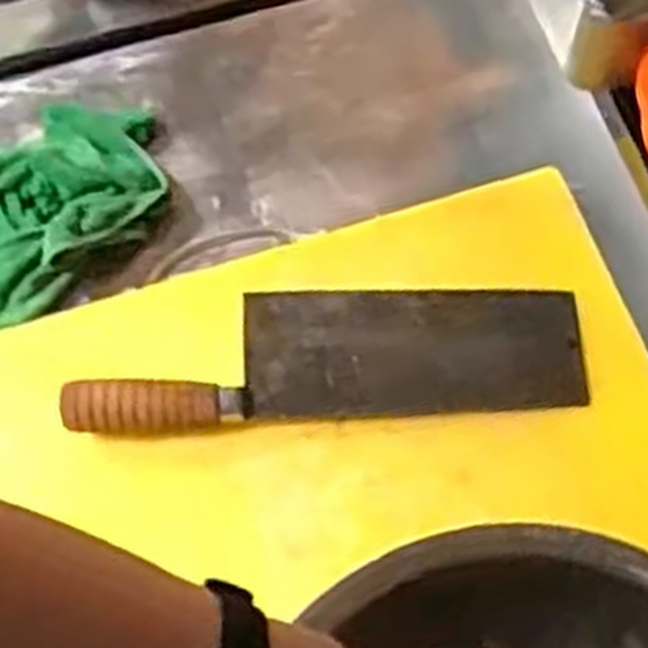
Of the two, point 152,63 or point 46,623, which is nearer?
point 46,623

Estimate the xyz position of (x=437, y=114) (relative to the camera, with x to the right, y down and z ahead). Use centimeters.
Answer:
(8.1, -14.5, 82.5)

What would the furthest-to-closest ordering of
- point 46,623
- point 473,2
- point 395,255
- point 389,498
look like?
point 473,2
point 395,255
point 389,498
point 46,623

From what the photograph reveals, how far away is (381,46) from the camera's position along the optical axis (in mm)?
846

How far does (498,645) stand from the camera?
1.800ft

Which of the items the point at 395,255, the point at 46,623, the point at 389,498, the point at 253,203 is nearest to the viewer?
the point at 46,623

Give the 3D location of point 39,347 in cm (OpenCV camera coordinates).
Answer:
(-16.5, 1.6, 70.8)

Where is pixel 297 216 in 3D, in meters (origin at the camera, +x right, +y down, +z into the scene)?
(-0.016, -0.070, 0.787)

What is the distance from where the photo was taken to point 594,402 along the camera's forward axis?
665mm

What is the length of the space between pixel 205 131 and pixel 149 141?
37mm

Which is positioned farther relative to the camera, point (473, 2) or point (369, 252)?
point (473, 2)

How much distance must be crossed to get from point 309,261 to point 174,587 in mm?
321

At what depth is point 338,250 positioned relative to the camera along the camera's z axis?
720 millimetres

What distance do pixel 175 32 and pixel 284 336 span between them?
27.5cm

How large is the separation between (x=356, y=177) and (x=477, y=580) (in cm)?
34.8

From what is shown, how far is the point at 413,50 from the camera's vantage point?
846mm

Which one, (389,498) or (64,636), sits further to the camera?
(389,498)

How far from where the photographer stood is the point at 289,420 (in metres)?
0.669

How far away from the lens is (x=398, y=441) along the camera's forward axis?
656 mm

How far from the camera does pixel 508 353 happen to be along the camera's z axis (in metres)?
0.680

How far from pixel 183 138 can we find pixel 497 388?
277 mm

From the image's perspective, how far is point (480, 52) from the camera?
0.859m

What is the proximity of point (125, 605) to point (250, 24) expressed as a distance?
0.528 metres
